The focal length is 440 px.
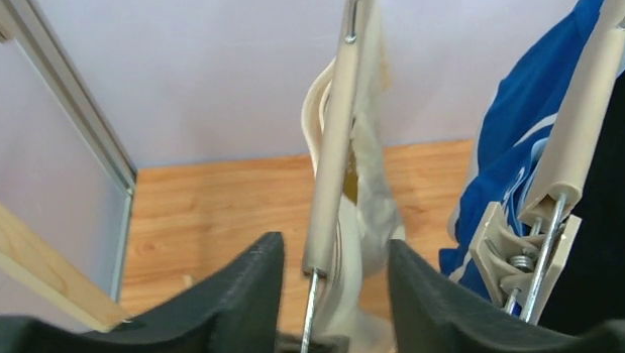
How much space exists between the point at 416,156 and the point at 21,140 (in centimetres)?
56.7

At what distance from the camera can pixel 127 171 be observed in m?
0.733

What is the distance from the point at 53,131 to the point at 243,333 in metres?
0.582

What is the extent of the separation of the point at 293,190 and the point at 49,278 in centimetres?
47.3

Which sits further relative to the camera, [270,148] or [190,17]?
[270,148]

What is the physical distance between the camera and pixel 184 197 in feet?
2.354

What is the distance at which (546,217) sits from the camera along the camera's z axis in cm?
14.6

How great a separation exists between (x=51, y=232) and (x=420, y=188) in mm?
529

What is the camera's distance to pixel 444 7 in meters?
0.555

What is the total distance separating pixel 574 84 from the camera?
17.0 centimetres

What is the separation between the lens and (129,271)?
0.645 m

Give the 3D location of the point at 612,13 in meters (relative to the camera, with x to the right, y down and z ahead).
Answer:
(0.124, -0.068, 0.175)

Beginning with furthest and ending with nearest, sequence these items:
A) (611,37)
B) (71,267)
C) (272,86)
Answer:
(272,86) > (71,267) > (611,37)

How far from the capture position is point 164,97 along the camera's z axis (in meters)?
0.637

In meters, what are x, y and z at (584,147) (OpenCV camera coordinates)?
(0.096, -0.010, 0.149)

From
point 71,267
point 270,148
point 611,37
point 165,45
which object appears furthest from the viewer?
point 270,148

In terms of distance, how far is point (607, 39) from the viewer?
0.168 m

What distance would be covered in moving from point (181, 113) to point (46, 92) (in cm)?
17.2

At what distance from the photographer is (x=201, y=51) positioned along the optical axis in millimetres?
581

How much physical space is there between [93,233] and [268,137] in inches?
11.70

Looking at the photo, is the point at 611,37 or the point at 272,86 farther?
the point at 272,86

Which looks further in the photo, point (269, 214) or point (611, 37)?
point (269, 214)

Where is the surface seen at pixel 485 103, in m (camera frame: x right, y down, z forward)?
(0.283, -0.120, 0.705)
